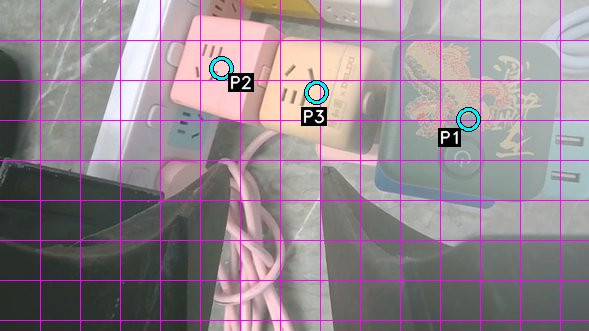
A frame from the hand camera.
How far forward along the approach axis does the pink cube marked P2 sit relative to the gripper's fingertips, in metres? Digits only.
0.087
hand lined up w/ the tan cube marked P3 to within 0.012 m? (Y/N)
N.
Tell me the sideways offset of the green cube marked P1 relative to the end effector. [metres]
0.069 to the right
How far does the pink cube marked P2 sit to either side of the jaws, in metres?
0.034 to the left
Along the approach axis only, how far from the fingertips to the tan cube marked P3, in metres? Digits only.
0.064
